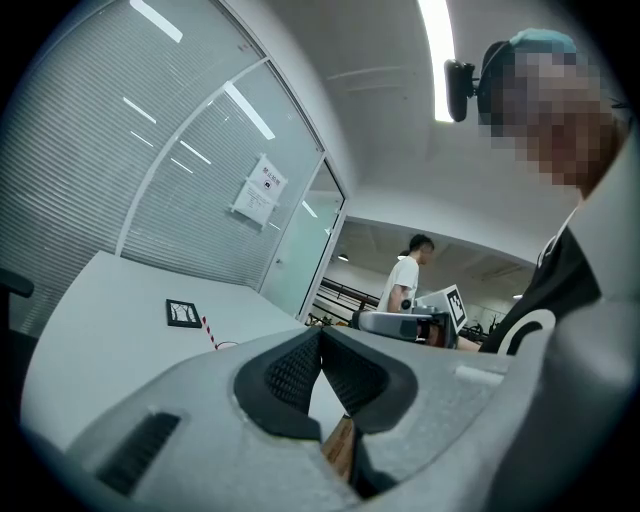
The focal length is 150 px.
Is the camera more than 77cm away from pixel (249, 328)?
No.
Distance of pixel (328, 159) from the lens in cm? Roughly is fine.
164cm.
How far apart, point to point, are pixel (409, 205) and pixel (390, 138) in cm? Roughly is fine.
120cm.
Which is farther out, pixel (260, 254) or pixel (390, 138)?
Pixel (390, 138).
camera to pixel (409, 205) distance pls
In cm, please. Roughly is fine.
206cm.
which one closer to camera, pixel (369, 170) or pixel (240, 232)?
Pixel (240, 232).
